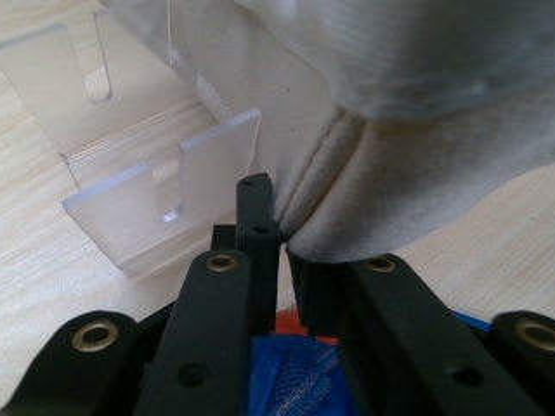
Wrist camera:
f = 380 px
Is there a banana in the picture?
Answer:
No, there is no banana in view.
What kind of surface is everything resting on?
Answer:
A pale, wood-grained surface
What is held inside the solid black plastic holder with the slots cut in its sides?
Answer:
The slotted holder is clear plastic rather than black, and no object can be seen sitting between its slotted sides.
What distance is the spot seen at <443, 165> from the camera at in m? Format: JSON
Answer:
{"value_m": 0.061}
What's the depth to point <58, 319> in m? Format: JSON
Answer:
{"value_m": 0.148}
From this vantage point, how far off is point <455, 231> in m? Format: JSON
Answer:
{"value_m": 0.193}
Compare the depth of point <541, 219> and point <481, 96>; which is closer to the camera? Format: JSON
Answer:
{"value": "point <481, 96>"}
